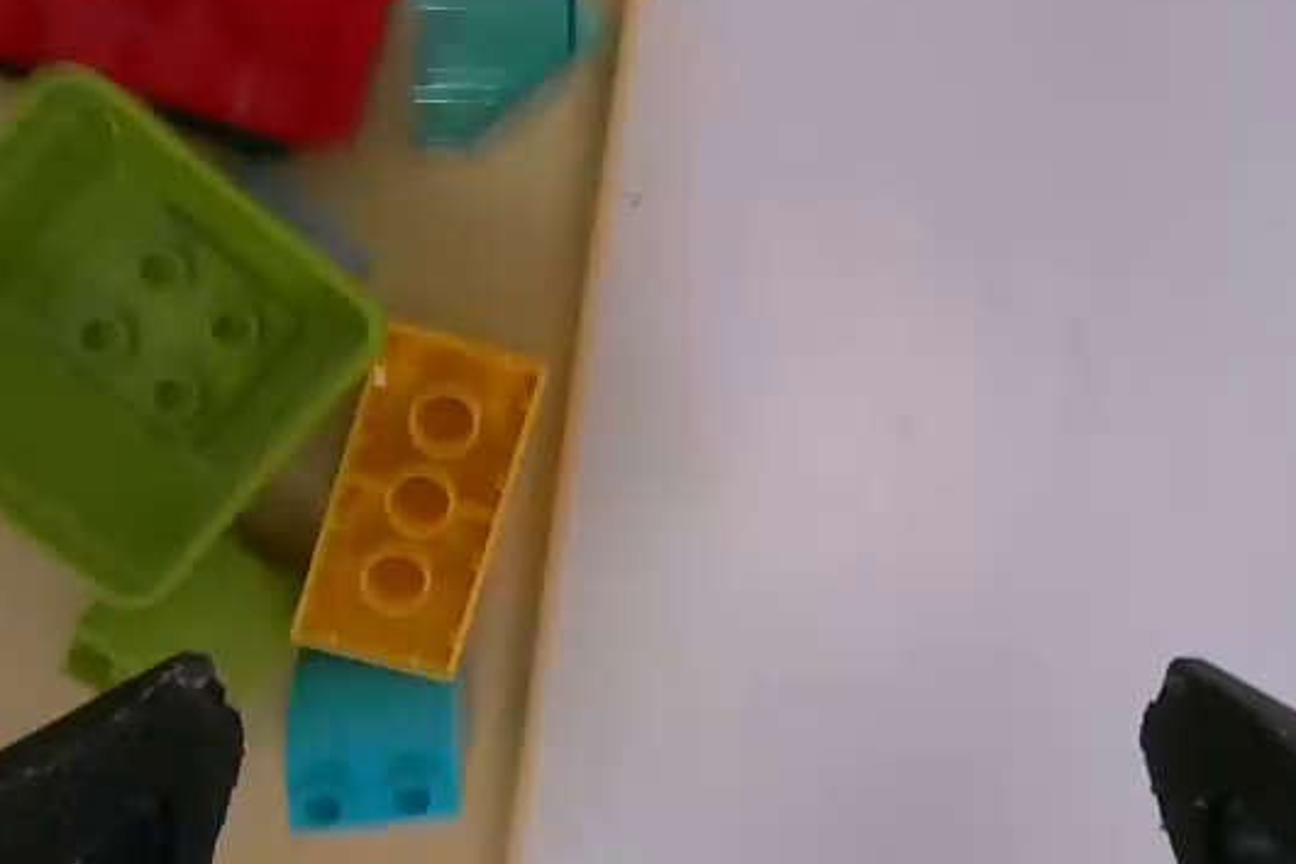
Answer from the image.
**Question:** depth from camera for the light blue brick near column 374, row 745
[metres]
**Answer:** Approx. 0.182 m

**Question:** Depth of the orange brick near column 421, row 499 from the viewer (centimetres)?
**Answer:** Approx. 18.3 cm

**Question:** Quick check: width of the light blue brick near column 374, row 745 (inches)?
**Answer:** Approx. 1.3 in

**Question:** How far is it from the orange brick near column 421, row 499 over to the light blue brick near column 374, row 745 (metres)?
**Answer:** Approx. 0.048 m

